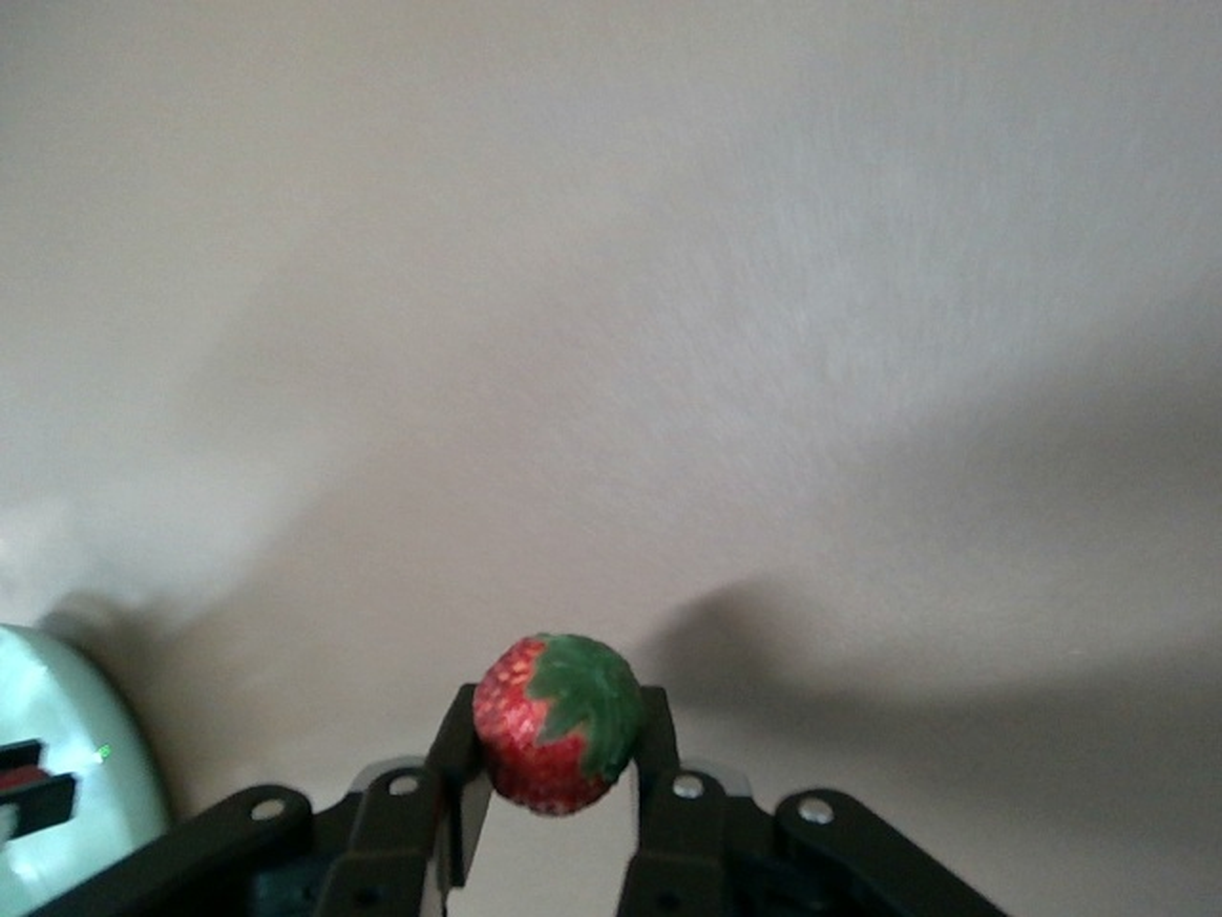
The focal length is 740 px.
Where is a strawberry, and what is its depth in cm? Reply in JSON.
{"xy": [558, 702], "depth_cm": 12.7}
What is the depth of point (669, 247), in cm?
18.1
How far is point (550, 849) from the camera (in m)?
0.227
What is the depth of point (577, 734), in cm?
12.6
